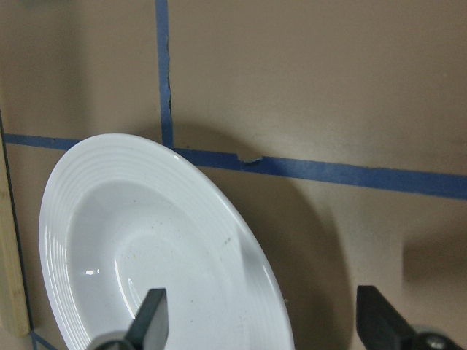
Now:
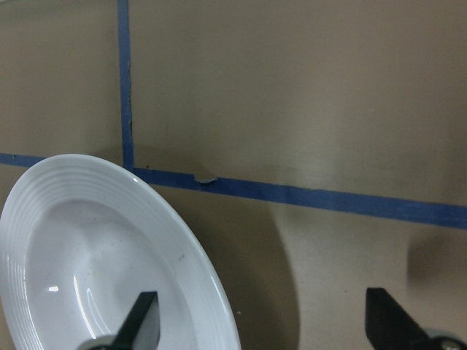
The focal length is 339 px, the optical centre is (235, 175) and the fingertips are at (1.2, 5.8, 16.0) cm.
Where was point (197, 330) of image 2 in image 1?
[243, 317]
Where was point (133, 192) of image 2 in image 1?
[175, 172]
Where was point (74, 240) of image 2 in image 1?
[114, 223]
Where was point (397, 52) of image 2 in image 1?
out of view
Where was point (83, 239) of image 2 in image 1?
[123, 222]
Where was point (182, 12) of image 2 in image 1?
out of view
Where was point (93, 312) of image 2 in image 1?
[133, 295]
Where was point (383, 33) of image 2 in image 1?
out of view
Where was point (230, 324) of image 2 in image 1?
[281, 311]
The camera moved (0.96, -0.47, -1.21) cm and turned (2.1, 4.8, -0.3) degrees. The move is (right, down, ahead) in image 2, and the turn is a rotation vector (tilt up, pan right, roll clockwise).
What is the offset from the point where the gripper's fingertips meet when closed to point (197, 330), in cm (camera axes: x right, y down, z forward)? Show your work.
In image 1: (243, 317)
Lens distortion: small
With the camera's turn undone = (243, 317) rotated by (-2.1, -4.8, 0.3) degrees = (214, 332)
Shift in x = 214 - 197 = 17 px
Pixels from centre = 214 - 235 = -21 px
Depth = (focal length * move right - pixels from centre * move ahead) / shift = (339 * 0.96 - (-21) * (-1.21)) / 17 = (325.44 - 25.41) / 17 = 300.03 / 17 = 17.6 cm
Right of the camera = (x - centre x) * depth / focal length = (197 - 235) * 17.6 / 339 = -2.0 cm
Down from the camera = (y - centre y) * depth / focal length = (330 - 175) * 17.6 / 339 = 8.0 cm
From the fingertips = (right, down, depth) - fingertips = (-2.0, 8.0, 17.6) - (1.2, 5.8, 16.0) = (-3.2, 2.2, 1.6) cm
Between the fingers? no
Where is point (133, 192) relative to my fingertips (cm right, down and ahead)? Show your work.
In image 1: (175, 172)
Lens distortion: small
With the camera's turn undone = (175, 172) rotated by (-2.1, -4.8, 0.3) degrees = (145, 184)
Shift in x = 145 - 133 = 12 px
Pixels from centre = 145 - 235 = -90 px
Depth = (focal length * move right - pixels from centre * move ahead) / shift = (339 * 0.96 - (-90) * (-1.21)) / 12 = (325.44 - 108.9) / 12 = 216.54 / 12 = 18.0 cm
Right of the camera = (x - centre x) * depth / focal length = (133 - 235) * 18.0 / 339 = -5.4 cm
Down from the camera = (y - centre y) * depth / focal length = (192 - 175) * 18.0 / 339 = 0.9 cm
From the fingertips = (right, down, depth) - fingertips = (-5.4, 0.9, 18.0) - (1.2, 5.8, 16.0) = (-6.6, -4.9, 2.0) cm
Between the fingers? no
